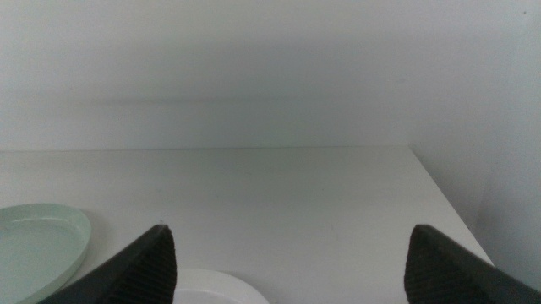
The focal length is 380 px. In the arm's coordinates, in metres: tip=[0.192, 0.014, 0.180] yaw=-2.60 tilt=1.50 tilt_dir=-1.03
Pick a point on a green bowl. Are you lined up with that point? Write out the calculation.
Green bowl: pixel (35, 241)
Where the gripper would land if lowered vertically: below the picture
Error right in the picture ≈ -0.271 m
Error up in the picture ≈ 0.254 m
Picture right, in the arm's axes = (cos(yaw), sin(yaw)) = (cos(-2.60), sin(-2.60)) = (-0.857, -0.516)
Picture up, in the arm's axes = (-sin(yaw), cos(yaw)) = (0.516, -0.857)
Move = error right × picture right + error up × picture up = -0.271 × (-0.857, -0.516) + 0.254 × (0.516, -0.857) = (0.363, -0.078) m
New position = tip + move = (0.192, 0.014) + (0.363, -0.078) = (0.555, -0.064) m
Distance to move = √(0.363² + (-0.078)²) = 0.371 m
Lined up (within 0.02 m)? 0.371 ≥ 0.02, so no
